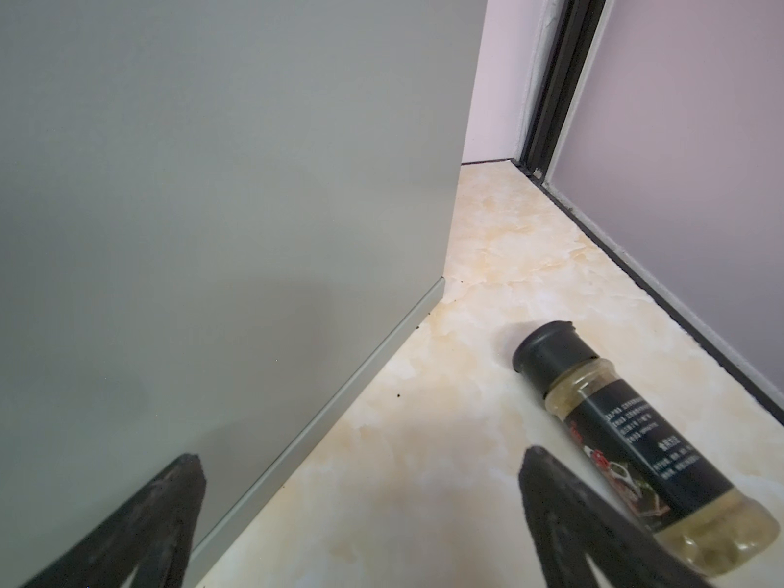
Could a parallel gripper set to 5 centimetres close around the dark spice jar? (Y/N) -> Y
From this vantage point, how far off is the dark spice jar? -> 12.6 centimetres
